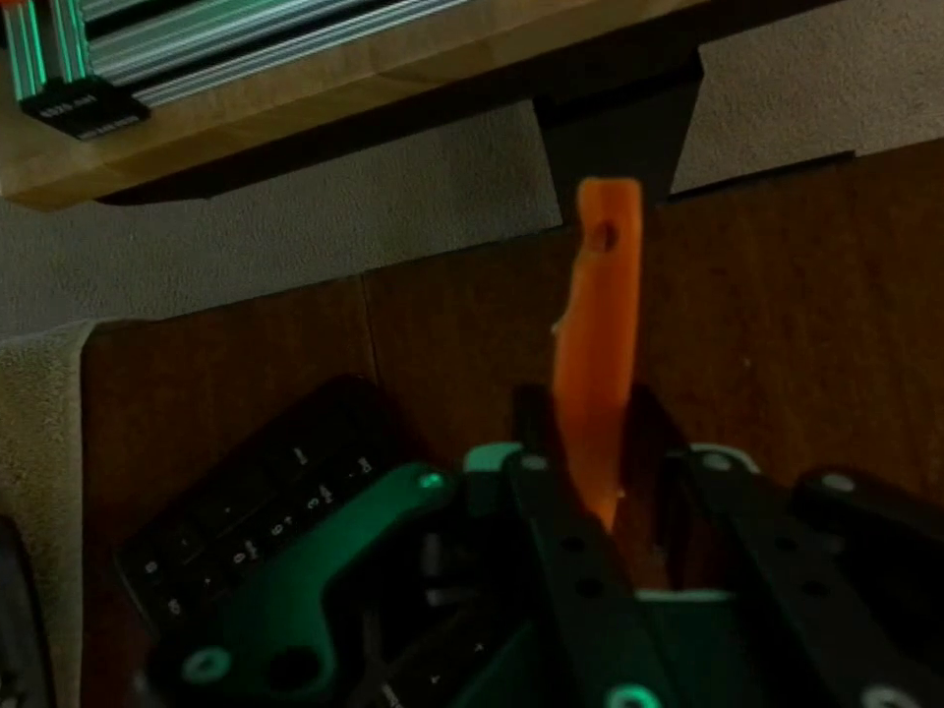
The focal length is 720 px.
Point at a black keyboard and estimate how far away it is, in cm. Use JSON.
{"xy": [331, 443], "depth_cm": 29.9}
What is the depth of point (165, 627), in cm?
30.0
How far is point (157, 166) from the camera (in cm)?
34.6
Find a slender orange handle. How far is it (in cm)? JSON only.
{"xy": [594, 365], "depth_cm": 15.4}
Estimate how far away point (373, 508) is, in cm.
11.3
